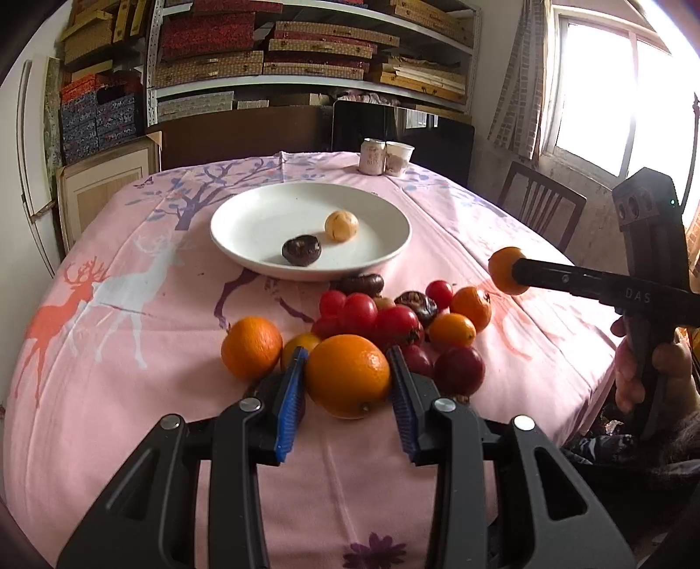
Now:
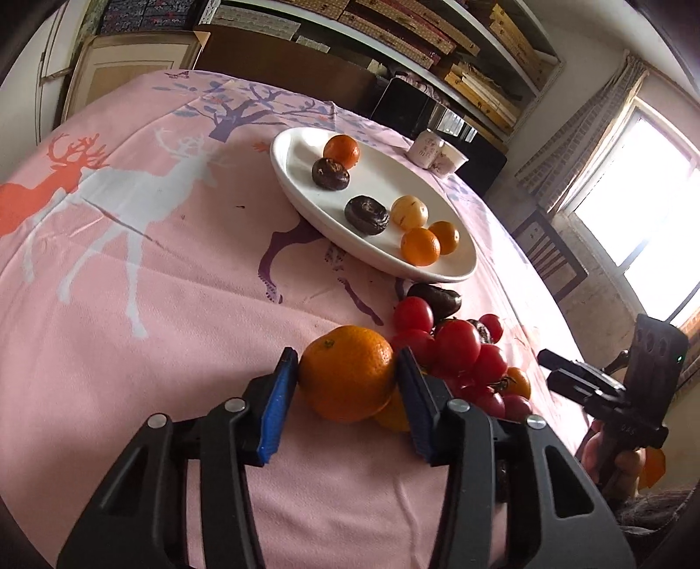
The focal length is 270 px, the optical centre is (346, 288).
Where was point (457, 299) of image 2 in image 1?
[376, 278]
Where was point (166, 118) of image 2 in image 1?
[141, 227]
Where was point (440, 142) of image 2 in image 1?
[381, 145]
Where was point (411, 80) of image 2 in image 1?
[353, 96]
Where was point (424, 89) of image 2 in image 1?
[368, 99]
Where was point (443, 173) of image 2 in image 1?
[397, 170]
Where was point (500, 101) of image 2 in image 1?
[441, 77]
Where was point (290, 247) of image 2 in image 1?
[237, 289]
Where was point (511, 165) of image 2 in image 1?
[480, 131]
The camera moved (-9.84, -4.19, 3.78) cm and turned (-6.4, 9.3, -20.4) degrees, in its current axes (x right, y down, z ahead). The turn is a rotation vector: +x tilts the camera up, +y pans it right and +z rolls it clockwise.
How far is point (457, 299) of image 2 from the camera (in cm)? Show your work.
Same point in image 1: (376, 278)
Lens distortion: too large to triangulate
Depth by eye ≈ 21.0 cm
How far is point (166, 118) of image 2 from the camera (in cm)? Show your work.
Same point in image 1: (141, 227)
Lens distortion: too large to triangulate
Depth by eye ≈ 22.9 cm
